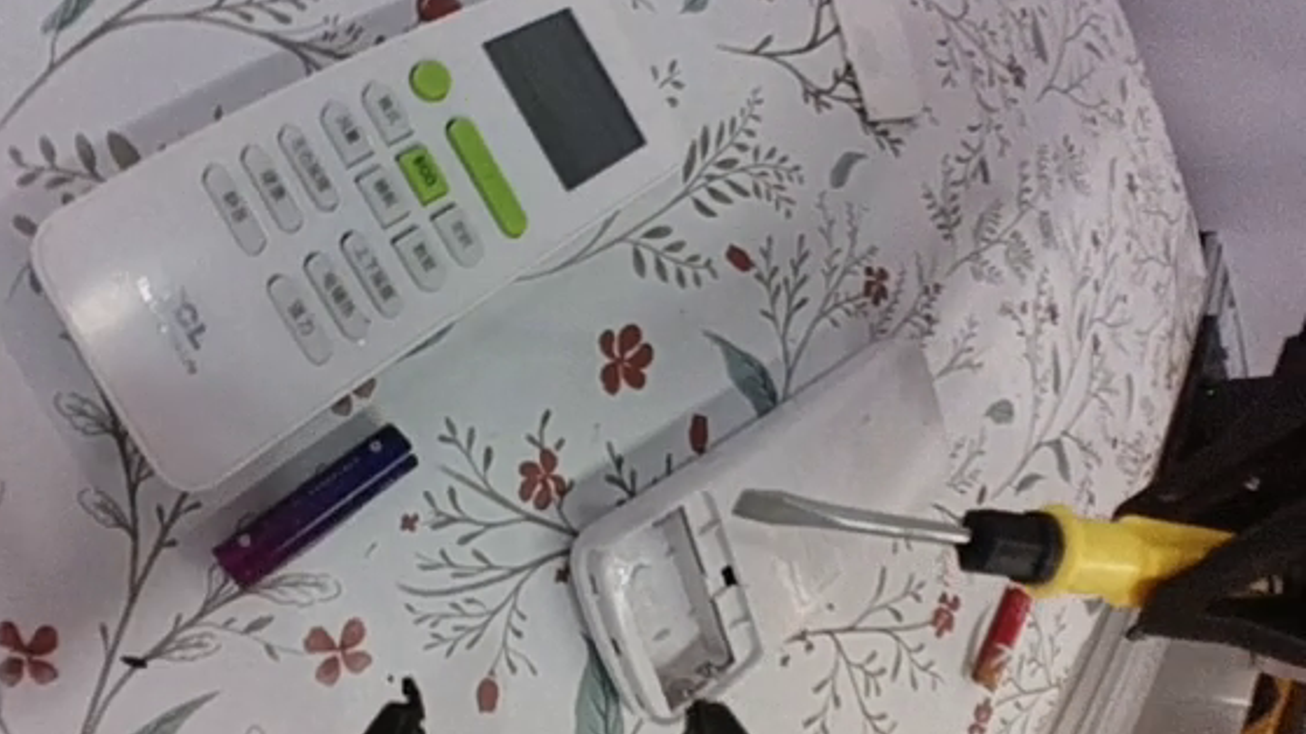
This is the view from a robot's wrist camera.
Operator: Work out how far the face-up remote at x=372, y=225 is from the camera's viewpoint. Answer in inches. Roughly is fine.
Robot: 6 in
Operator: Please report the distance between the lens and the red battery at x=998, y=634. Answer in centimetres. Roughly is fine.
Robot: 26 cm
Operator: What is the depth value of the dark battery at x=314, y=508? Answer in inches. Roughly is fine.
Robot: 6 in
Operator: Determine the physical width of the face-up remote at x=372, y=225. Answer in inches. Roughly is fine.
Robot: 2 in
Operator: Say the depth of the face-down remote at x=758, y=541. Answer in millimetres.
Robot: 182 mm
